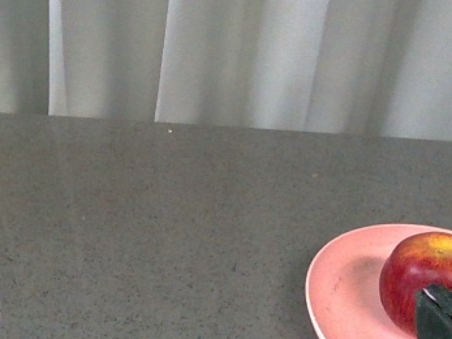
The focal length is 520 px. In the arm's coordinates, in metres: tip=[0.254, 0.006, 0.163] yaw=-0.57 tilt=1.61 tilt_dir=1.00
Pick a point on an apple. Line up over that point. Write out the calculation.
Apple: pixel (437, 270)
Going straight down, the gripper lands: below the image
Error right in the image ≈ 0.197 m
Error up in the image ≈ 0.217 m
Image right, in the arm's axes = (cos(yaw), sin(yaw)) = (cos(-0.57), sin(-0.57)) = (0.842, -0.540)
Image up, in the arm's axes = (-sin(yaw), cos(yaw)) = (0.540, 0.842)
Move = error right × image right + error up × image up = 0.197 × (0.842, -0.540) + 0.217 × (0.540, 0.842) = (0.283, 0.076) m
Target = tip + move = (0.254, 0.006) + (0.283, 0.076) = (0.537, 0.082) m
Length of the move = √(0.283² + 0.076²) = 0.293 m
Lined up before moving (within 0.02 m)? 0.293 ≥ 0.02, so no
